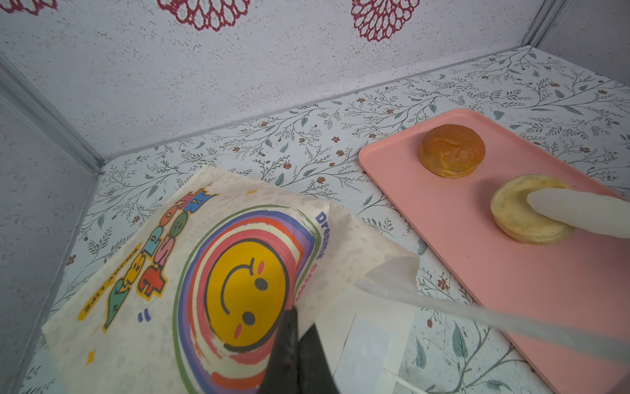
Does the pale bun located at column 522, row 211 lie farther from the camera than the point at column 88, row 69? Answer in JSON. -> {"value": false}
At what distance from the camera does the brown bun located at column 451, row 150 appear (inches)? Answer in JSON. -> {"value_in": 13.5}
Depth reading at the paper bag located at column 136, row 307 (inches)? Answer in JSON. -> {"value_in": 6.2}
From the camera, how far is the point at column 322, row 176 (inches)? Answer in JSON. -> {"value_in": 15.9}
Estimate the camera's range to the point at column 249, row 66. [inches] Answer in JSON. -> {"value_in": 19.3}
